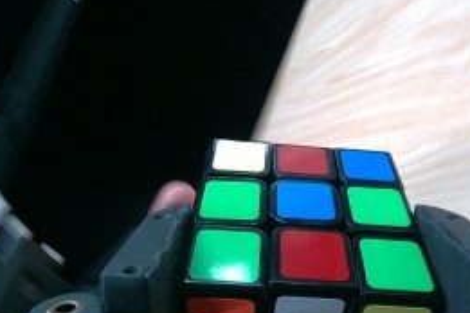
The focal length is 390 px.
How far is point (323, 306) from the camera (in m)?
0.081
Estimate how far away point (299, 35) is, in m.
0.541
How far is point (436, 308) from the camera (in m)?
0.082
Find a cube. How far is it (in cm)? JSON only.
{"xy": [308, 256], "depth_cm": 8.5}
